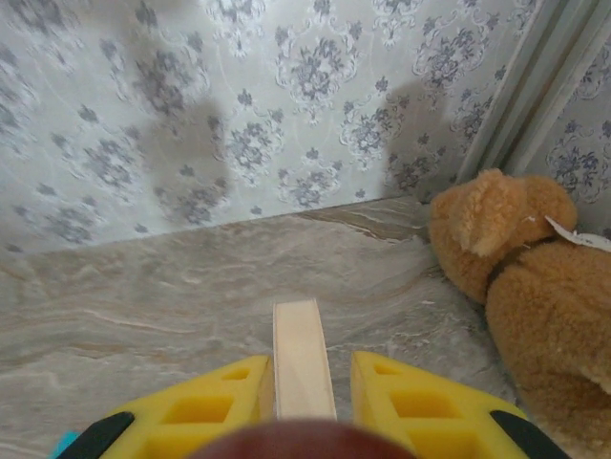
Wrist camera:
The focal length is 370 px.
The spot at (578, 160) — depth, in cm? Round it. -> Roughly 32 cm.
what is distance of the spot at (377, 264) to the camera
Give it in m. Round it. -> The camera is 0.37 m from the spot at (377, 264).
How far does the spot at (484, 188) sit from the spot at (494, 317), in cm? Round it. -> About 10 cm apart.
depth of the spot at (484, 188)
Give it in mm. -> Maybe 247 mm.
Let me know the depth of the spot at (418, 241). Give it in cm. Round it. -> 39 cm or so.
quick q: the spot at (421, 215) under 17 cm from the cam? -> No
